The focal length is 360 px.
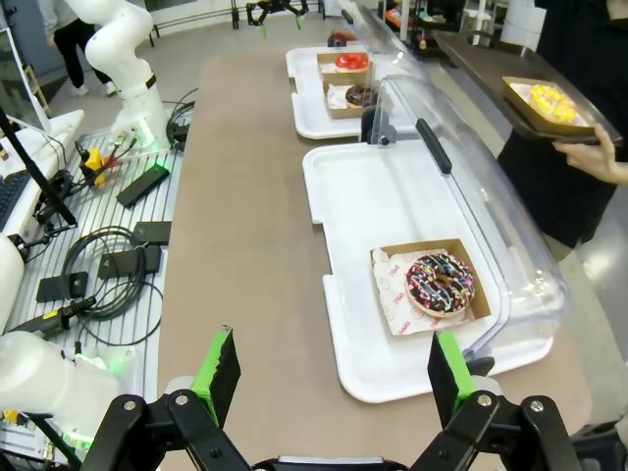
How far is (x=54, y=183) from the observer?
32.67 inches

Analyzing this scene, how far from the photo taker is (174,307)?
48.9cm

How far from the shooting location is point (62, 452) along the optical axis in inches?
15.56

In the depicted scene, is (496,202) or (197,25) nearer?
(496,202)

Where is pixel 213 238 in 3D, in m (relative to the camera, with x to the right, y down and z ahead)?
(-0.164, -0.007, 0.563)

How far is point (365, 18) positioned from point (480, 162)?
0.51 meters

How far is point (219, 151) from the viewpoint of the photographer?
70.2 centimetres

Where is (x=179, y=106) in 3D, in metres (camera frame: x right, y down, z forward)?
(-0.442, -0.446, 1.050)

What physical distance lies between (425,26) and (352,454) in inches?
134.46

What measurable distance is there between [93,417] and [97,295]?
0.987 feet

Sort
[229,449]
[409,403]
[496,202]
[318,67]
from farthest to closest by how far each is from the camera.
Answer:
1. [318,67]
2. [409,403]
3. [496,202]
4. [229,449]

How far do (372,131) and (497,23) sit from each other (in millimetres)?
3520

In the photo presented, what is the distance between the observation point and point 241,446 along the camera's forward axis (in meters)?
0.37

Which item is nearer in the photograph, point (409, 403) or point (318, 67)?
point (409, 403)

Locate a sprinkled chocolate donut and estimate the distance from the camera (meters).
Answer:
(441,284), 0.446 meters

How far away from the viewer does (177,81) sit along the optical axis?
263.8 cm

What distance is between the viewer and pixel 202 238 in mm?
564

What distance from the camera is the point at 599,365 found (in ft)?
3.95
